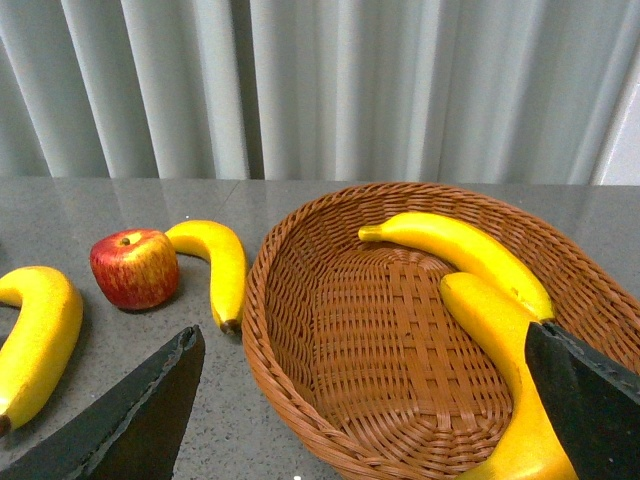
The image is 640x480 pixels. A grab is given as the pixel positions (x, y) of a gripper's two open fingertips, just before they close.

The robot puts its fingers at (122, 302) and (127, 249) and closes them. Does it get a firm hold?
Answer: Yes

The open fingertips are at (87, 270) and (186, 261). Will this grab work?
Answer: Yes

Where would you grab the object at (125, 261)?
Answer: [[88, 287], [182, 254]]

